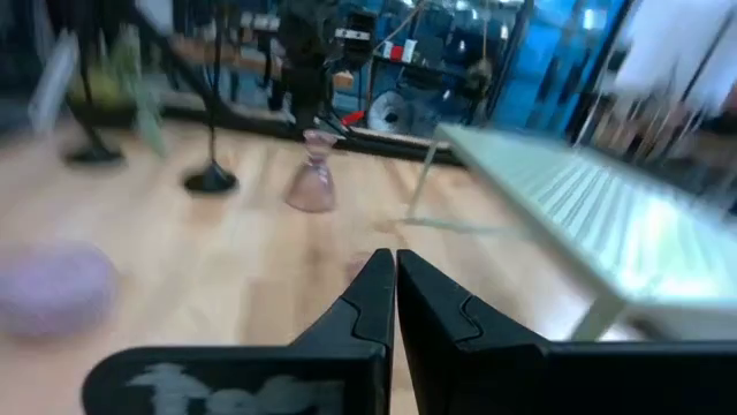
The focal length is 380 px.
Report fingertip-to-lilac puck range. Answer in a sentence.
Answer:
Measured from the fingertips, the lilac puck is 249 millimetres away.
